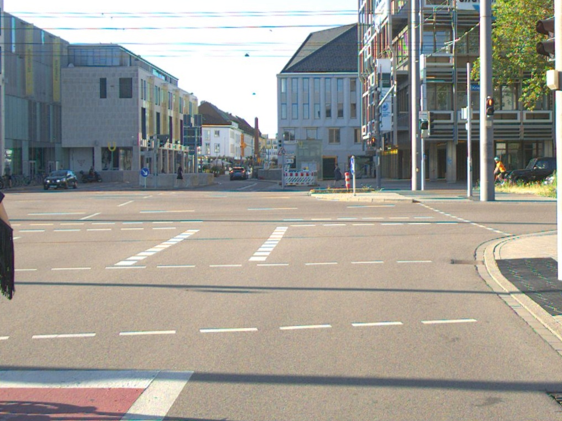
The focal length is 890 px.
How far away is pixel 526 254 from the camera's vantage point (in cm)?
1399

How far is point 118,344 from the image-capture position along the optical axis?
7611 millimetres

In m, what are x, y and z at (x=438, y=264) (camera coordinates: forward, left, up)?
(12.88, -2.29, -0.76)

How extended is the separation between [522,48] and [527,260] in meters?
50.1

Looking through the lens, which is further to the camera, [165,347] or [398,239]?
[398,239]

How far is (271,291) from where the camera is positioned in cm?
1047

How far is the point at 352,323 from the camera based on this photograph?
8484 millimetres

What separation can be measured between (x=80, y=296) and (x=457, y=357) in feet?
15.9

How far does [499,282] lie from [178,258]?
201 inches

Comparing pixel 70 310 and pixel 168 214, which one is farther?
pixel 168 214

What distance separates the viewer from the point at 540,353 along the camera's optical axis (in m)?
7.02

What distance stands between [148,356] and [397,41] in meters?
67.5

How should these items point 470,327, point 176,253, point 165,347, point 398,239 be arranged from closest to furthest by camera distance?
point 165,347
point 470,327
point 176,253
point 398,239

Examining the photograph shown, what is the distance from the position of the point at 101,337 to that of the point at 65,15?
27.8 metres

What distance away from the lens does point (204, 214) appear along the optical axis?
80.4 feet

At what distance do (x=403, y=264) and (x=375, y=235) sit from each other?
514cm

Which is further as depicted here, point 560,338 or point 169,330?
point 169,330

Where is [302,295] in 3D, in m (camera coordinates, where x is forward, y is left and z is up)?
(10.14, -0.24, -0.91)

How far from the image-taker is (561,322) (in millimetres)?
8233

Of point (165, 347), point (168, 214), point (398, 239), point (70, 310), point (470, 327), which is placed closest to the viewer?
point (165, 347)

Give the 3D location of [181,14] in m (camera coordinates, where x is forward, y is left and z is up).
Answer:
(33.88, 3.73, 7.03)

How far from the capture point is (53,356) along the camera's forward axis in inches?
283

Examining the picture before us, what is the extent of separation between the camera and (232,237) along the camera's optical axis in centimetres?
1788
